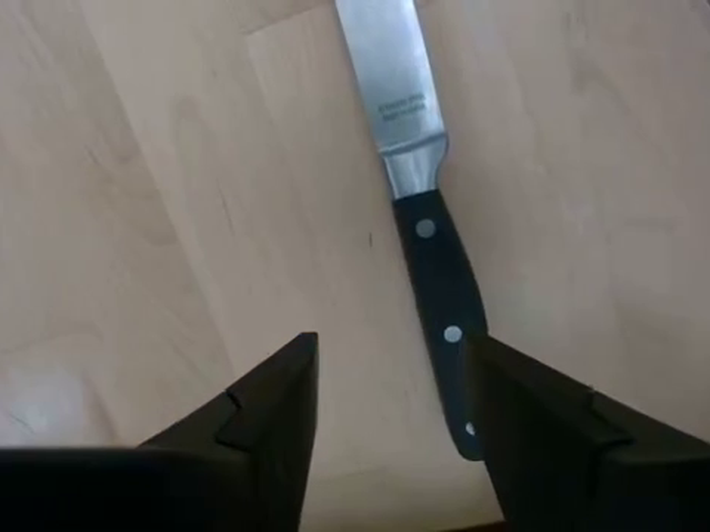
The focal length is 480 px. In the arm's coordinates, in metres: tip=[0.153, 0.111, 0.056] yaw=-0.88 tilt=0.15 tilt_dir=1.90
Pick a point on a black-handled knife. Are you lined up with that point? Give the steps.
Black-handled knife: at (437, 281)
Where the gripper would land: (397, 266)
Gap right in the image ≈ 0.014 m
Gap up in the image ≈ -0.001 m
Image right, in the arm's axes = (cos(yaw), sin(yaw)) = (cos(-0.88), sin(-0.88)) = (0.637, -0.771)
Image up, in the arm's axes = (-sin(yaw), cos(yaw)) = (0.771, 0.637)
Move = gap right · image right + gap up · image up = 0.014 · (0.637, -0.771) + (-0.001) · (0.771, 0.637) = (0.008, -0.011) m
New position = tip + move = (0.153, 0.111) + (0.008, -0.011) = (0.161, 0.100) m
Distance to move = √(0.008² + (-0.011)²) = 0.014 m
Lined up (within 0.02 m)? 0.014 < 0.02, so yes
